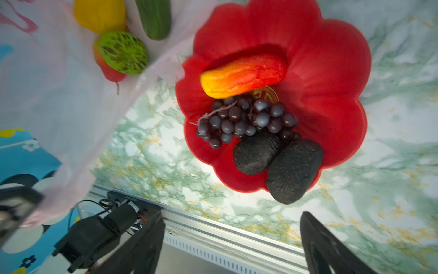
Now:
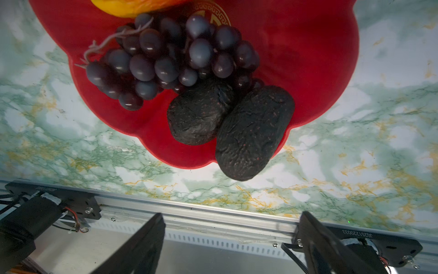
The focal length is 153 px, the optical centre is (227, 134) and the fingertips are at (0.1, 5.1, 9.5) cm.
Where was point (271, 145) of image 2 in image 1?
[307, 178]
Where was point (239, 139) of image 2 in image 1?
[285, 173]
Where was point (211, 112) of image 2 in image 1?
[265, 153]
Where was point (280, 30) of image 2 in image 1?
[311, 102]
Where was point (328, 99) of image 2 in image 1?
[349, 151]
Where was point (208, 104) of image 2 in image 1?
[264, 149]
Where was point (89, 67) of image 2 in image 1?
[200, 125]
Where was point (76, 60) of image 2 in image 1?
[189, 119]
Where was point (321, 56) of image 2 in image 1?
[341, 121]
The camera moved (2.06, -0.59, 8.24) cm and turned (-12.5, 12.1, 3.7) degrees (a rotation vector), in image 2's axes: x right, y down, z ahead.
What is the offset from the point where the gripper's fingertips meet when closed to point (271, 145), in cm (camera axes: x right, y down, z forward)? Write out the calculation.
In image 1: (307, 178)
Lens distortion: small
With the camera's turn undone = (307, 178) rotated by (12.5, -12.1, -3.7) degrees = (269, 138)
Parallax in y = 138 - 145 = -7 px, too small to triangulate
Depth by eye ≈ 12.1 cm
Right of the camera = (x - centre x) * depth / focal length = (271 - 227) * 12.1 / 153 = 3.5 cm
Down from the camera = (y - centre y) * depth / focal length = (145 - 134) * 12.1 / 153 = 0.9 cm
Offset = (right, down, depth) - fingertips = (3.5, 0.9, 12.1) - (0.1, 5.1, 9.5) = (3.4, -4.2, 2.6) cm
Between the fingers? no
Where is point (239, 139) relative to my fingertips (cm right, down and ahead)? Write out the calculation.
In image 1: (285, 173)
Lens distortion: small
With the camera's turn undone = (285, 173) rotated by (12.5, -12.1, -3.7) degrees = (250, 135)
Parallax in x = 250 - 239 = 11 px
Pixels from centre = 250 - 227 = 23 px
Depth = (focal length * move right - pixels from centre * move ahead) / parallax = (153 * 2.06 - 23 * 8.24) / 11 = (315.18 - 189.52) / 11 = 125.66 / 11 = 11.4 cm
Right of the camera = (x - centre x) * depth / focal length = (239 - 227) * 11.4 / 153 = 0.9 cm
Down from the camera = (y - centre y) * depth / focal length = (139 - 134) * 11.4 / 153 = 0.4 cm
Offset = (right, down, depth) - fingertips = (0.9, 0.4, 11.4) - (0.1, 5.1, 9.5) = (0.8, -4.7, 1.9) cm
Between the fingers? no
